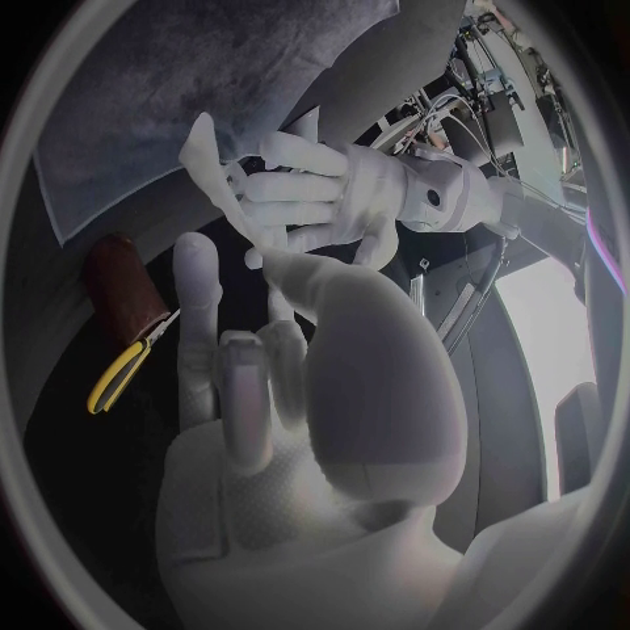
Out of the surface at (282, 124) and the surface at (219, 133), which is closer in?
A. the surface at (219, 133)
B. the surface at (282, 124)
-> A
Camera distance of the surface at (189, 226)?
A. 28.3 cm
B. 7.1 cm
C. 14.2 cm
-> A
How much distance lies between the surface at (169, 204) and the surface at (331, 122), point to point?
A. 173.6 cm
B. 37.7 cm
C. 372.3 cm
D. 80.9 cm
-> B
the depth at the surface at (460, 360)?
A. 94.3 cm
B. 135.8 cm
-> B
